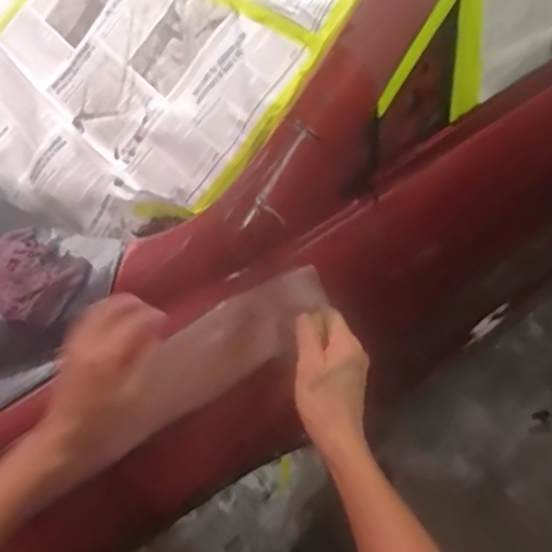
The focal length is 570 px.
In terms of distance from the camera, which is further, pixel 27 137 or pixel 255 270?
pixel 27 137

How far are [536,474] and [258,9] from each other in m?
1.298

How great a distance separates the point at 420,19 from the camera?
623 mm

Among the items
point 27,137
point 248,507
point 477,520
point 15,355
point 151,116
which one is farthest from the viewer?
point 477,520

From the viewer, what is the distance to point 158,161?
681 mm

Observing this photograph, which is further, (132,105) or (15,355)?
(132,105)

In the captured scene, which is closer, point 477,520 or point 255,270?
point 255,270

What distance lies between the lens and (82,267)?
24.80 inches

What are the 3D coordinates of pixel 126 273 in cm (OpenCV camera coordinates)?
(-16.5, -0.3, 62.5)

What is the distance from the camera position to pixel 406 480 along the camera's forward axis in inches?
60.40

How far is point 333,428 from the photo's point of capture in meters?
0.493

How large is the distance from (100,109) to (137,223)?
0.523 ft

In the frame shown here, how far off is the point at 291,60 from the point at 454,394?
3.903 feet

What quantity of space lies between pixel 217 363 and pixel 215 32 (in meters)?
0.390

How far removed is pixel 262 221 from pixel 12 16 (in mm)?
517

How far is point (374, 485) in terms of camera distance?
470 millimetres

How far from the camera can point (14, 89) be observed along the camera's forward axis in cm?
78.2

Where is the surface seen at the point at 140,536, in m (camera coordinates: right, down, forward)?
(-0.174, 0.333, 0.738)

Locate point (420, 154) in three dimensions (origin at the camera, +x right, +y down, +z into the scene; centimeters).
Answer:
(18.1, -15.3, 70.9)

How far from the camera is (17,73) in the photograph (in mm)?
786

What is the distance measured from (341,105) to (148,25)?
274mm

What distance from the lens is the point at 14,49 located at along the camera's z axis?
0.793m

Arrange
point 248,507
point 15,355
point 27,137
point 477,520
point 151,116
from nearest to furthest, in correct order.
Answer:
point 15,355 < point 151,116 < point 27,137 < point 248,507 < point 477,520
